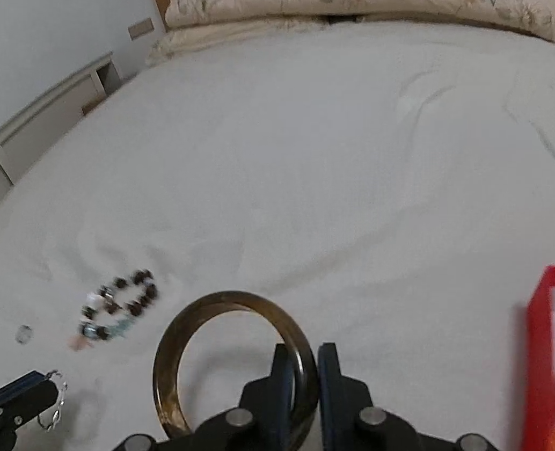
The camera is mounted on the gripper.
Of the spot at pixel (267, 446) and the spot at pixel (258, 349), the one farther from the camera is the spot at pixel (258, 349).
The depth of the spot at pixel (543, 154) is 0.254 metres.
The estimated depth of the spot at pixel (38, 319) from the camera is 0.251 metres.
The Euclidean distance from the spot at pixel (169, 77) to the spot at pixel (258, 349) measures 0.900 metres.
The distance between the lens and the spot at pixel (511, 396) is 0.119 metres.
